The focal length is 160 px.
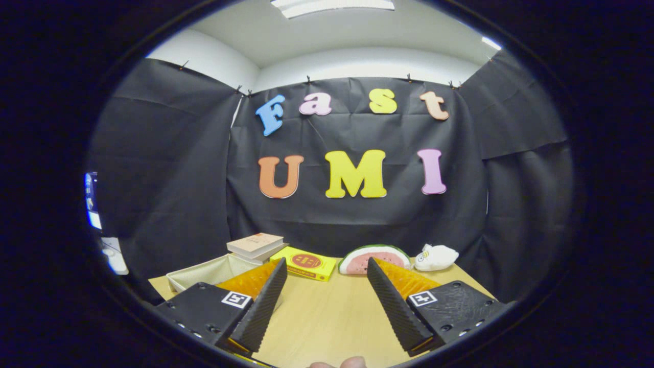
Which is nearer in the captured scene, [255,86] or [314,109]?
[314,109]

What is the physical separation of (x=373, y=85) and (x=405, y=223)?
1112mm

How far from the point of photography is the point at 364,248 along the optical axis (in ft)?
2.076

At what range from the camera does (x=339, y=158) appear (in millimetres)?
975

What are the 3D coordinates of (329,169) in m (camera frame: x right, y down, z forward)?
(-0.012, -0.119, 0.983)

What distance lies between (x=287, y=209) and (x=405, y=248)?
77.7 centimetres

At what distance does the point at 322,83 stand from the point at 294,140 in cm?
61.0

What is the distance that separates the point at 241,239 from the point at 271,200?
15.42 inches

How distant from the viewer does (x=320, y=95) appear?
103.8 cm

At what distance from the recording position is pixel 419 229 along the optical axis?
2.759ft

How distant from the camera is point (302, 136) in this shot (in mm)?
1049

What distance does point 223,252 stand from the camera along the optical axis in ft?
3.171

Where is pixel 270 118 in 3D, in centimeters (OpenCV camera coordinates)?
(-47.6, -59.9, 110.4)

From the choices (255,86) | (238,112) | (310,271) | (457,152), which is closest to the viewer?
(310,271)

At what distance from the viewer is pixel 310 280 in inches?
21.63

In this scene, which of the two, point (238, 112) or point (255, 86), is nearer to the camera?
point (238, 112)

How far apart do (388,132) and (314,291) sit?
40.01 inches

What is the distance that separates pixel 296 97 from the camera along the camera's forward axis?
108.9 centimetres

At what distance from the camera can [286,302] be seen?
382 millimetres

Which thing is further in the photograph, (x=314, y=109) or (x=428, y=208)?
(x=314, y=109)

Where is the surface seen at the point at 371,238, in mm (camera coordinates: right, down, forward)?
(226, 344, 885)

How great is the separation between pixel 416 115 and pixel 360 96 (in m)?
0.409

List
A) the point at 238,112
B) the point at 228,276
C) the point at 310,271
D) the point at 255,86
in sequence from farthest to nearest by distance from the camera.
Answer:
1. the point at 255,86
2. the point at 238,112
3. the point at 310,271
4. the point at 228,276
